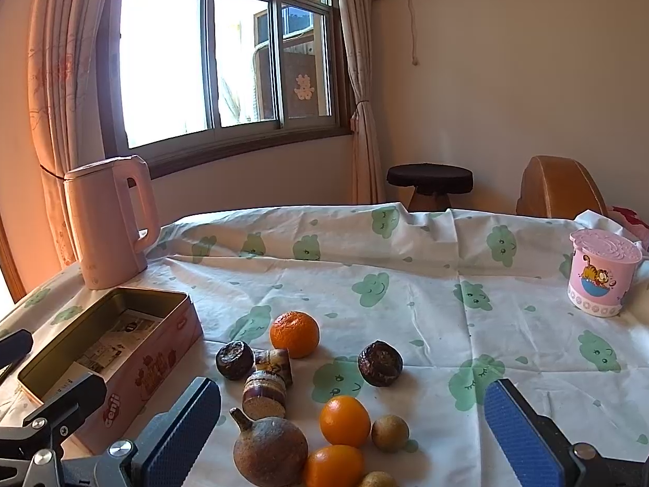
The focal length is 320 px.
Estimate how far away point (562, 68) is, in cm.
150.6
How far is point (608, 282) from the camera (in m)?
0.287
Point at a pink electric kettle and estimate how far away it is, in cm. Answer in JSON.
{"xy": [110, 246], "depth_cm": 43.2}
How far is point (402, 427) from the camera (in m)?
0.199
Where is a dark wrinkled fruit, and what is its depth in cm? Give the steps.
Position in the image: (380, 362)
Opposite edges: (364, 350), (396, 379)
Size in pixels = √((396 - 364)² + (379 - 350)²) = 43 px
Physical size ≈ 3.6 cm
Distance = focal length × physical size / size in pixels = 320 × 3.6 / 43 = 26.8 cm
